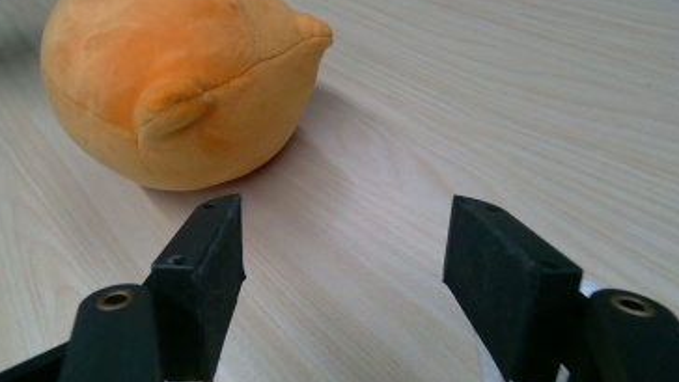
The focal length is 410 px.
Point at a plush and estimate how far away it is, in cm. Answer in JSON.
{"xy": [183, 54], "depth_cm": 15.9}
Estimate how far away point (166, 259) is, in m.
0.07
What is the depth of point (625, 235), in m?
0.18
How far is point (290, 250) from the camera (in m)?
0.20
